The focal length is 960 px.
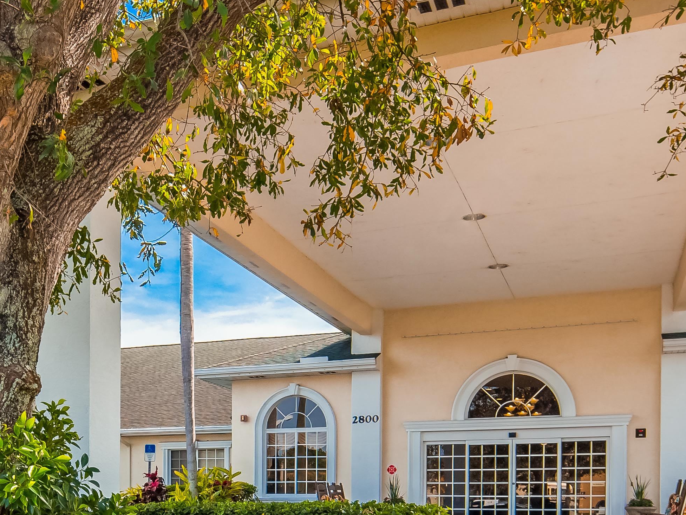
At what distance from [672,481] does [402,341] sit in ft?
17.2

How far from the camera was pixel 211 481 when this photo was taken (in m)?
11.9

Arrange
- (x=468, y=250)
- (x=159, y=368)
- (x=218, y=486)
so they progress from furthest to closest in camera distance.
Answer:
(x=159, y=368) → (x=468, y=250) → (x=218, y=486)

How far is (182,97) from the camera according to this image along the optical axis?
4.55 m

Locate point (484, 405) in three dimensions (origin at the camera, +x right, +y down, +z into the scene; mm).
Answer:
(2559, 2788, 18620)

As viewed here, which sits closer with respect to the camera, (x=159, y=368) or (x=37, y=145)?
(x=37, y=145)

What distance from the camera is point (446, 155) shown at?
1027 cm

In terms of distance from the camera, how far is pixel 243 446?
65.5ft

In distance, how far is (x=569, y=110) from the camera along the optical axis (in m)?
9.31

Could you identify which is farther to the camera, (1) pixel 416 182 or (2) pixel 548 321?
(2) pixel 548 321

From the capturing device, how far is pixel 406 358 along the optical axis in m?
19.1

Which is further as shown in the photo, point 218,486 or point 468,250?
point 468,250

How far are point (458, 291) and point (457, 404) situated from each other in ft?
7.58

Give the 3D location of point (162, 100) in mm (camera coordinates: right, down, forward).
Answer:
(-860, -738, 4533)

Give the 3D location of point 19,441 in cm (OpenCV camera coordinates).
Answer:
(-140, 80, 398)

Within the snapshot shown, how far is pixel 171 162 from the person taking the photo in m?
6.47

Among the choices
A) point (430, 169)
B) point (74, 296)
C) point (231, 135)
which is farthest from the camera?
point (430, 169)

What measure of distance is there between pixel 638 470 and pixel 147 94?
1491cm

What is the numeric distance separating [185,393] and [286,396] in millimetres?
3254

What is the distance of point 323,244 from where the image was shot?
13.9m

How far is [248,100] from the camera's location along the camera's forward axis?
6875mm

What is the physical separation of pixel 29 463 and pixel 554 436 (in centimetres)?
1520

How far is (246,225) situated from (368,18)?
4508 millimetres
